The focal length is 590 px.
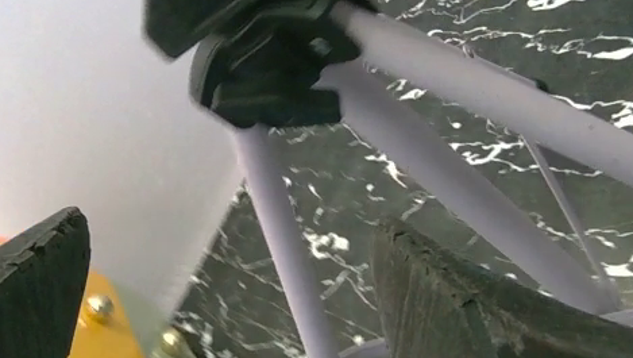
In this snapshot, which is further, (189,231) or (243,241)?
(189,231)

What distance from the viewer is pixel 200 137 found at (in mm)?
661

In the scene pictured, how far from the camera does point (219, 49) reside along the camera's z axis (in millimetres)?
164

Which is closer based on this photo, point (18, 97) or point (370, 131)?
point (370, 131)

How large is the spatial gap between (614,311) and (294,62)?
0.876 ft

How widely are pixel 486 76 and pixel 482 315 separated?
0.093 m

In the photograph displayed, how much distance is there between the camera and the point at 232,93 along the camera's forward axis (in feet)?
0.542

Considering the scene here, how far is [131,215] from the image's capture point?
2.037 feet

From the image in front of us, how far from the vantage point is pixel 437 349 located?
104mm

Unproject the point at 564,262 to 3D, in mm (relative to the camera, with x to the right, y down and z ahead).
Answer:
(112, 38, 286)

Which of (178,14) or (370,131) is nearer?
(178,14)

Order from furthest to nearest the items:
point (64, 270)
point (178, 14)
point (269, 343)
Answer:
point (269, 343)
point (178, 14)
point (64, 270)

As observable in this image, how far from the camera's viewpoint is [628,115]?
40.0cm

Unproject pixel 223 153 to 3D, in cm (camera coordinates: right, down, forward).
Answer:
(-11.1, -3.1, 67.9)

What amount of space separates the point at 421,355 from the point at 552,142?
0.086 m

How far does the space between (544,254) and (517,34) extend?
0.922 ft

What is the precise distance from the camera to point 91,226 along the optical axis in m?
0.597

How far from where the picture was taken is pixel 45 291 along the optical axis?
4.30 inches

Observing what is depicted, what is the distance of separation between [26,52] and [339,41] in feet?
1.618

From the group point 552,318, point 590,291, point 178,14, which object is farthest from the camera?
point 590,291

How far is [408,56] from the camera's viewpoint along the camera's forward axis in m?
0.161

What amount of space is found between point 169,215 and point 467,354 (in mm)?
585

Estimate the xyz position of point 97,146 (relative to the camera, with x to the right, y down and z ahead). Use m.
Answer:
(-0.232, -0.034, 0.594)
